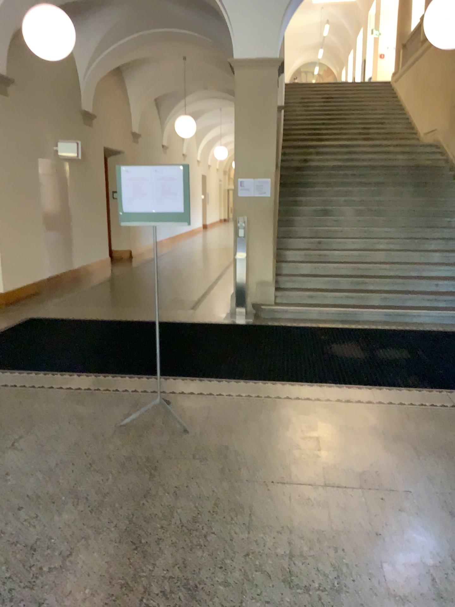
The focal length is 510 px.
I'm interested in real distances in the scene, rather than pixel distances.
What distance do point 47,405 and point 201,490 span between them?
1.68m

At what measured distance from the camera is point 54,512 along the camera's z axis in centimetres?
257

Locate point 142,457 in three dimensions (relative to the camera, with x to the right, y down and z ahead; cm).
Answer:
(-52, 99, 312)

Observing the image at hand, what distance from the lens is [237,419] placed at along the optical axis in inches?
144

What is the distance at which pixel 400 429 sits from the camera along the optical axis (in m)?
3.49

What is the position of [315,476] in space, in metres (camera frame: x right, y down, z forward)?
(0.51, 1.03, 2.92)

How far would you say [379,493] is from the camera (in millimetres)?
2744

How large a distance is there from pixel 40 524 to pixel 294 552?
48.5 inches

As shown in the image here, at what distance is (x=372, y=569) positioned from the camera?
2207mm

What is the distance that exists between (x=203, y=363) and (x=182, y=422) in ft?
3.80

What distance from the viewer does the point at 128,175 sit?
11.0ft

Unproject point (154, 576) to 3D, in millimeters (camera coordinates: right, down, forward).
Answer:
(-309, 1190, 2162)

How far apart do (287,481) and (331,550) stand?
22.8 inches

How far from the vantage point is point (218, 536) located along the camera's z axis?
2410 millimetres

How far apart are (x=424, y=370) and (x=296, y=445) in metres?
1.90

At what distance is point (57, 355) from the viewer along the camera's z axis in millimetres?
4852

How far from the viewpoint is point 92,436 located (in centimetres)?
339
